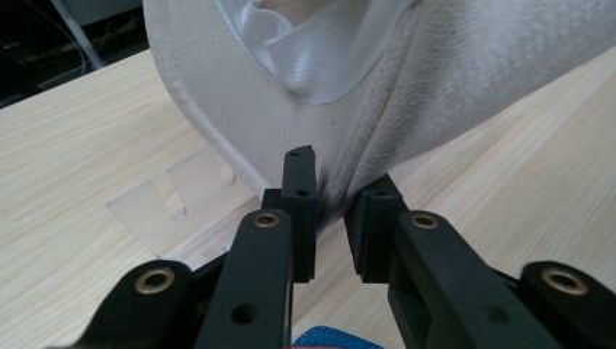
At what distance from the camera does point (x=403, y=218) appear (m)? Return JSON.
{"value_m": 0.079}
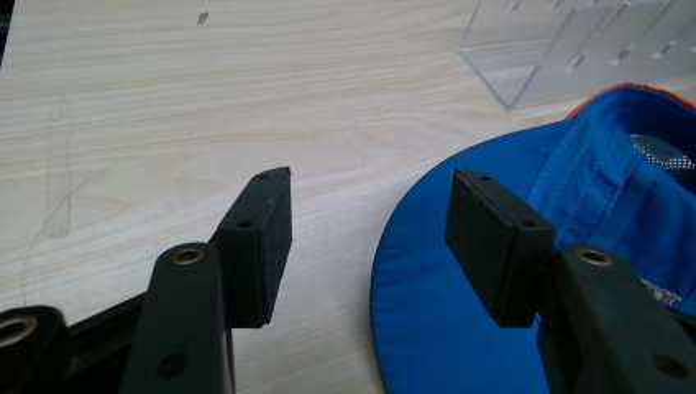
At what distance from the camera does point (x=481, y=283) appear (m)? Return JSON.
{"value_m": 0.087}
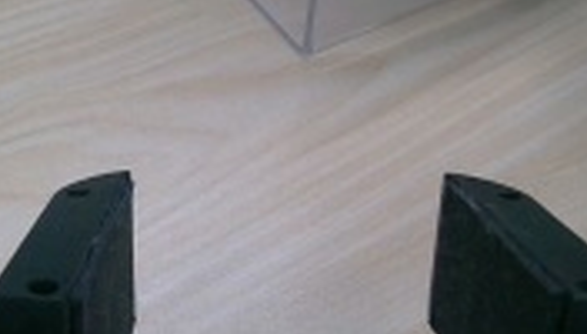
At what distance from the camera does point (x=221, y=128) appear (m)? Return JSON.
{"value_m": 0.195}
